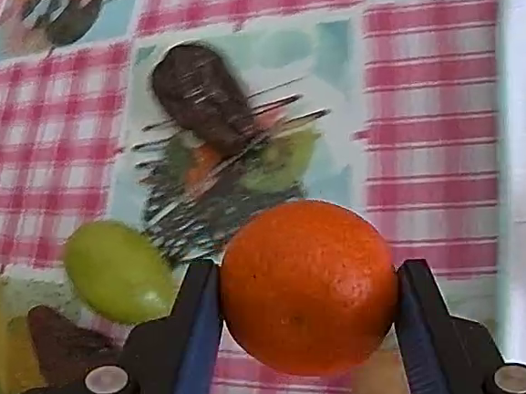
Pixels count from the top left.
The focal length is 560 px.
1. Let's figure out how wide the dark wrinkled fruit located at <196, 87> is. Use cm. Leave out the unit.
3.1
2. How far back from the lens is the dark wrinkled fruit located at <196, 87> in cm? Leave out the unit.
23.0
